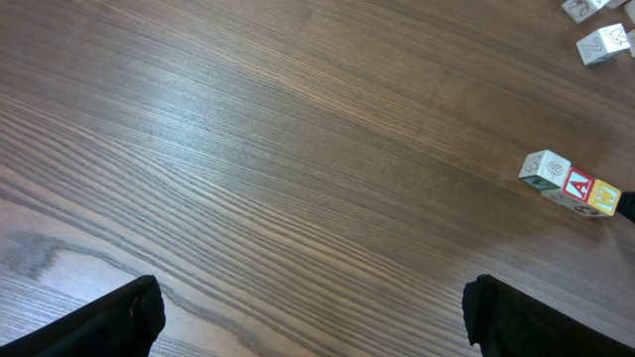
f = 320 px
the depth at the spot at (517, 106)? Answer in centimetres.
36.6 centimetres
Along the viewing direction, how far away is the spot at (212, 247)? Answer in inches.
12.6 inches
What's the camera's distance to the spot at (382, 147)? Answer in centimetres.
34.7 centimetres
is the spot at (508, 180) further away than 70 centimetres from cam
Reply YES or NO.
NO
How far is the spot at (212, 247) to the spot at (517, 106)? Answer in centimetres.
36.9 centimetres
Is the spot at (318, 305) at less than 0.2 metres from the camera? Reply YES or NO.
NO
